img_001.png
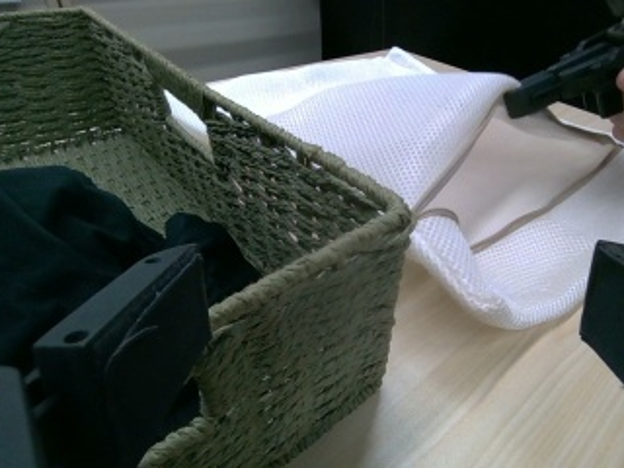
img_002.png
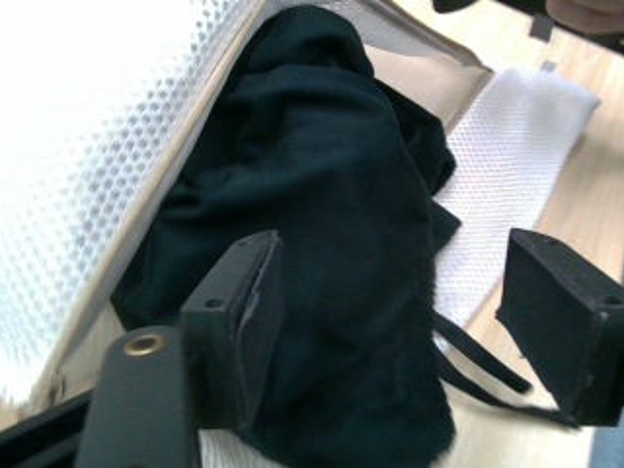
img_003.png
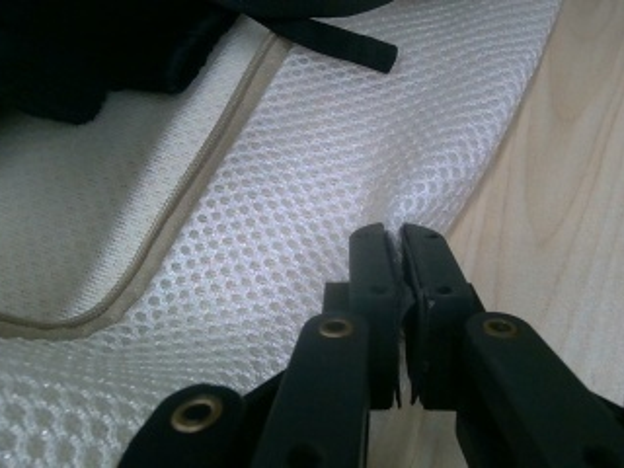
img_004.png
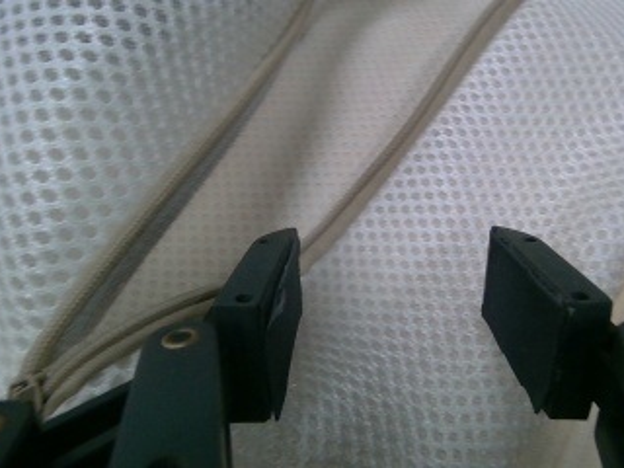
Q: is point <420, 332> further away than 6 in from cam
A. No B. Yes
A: A
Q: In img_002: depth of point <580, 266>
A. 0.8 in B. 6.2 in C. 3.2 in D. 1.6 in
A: C
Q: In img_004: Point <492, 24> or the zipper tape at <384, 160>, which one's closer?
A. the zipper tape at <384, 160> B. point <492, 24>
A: A
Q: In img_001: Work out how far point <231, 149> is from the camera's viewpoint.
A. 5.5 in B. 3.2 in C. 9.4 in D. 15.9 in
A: C
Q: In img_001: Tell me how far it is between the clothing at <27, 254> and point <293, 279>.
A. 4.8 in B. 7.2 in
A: A
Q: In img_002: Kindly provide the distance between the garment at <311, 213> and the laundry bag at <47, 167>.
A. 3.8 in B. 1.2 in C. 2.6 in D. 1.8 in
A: A
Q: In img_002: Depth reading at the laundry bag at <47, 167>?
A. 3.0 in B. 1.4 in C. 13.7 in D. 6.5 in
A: D
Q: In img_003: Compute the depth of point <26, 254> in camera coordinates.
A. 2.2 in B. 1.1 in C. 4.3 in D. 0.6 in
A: C
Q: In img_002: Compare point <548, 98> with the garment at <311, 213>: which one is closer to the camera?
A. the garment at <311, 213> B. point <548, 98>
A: A
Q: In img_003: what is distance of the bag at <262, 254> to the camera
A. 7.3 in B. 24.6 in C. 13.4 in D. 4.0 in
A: D
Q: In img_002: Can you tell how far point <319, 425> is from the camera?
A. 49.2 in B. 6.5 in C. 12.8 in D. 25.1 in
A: B
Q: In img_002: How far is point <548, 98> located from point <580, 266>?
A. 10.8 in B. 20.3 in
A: A
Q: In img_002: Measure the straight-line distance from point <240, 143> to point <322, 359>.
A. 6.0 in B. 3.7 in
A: B
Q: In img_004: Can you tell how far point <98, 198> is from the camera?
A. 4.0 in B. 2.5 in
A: A
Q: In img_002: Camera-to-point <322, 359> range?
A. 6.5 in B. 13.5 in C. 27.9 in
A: A
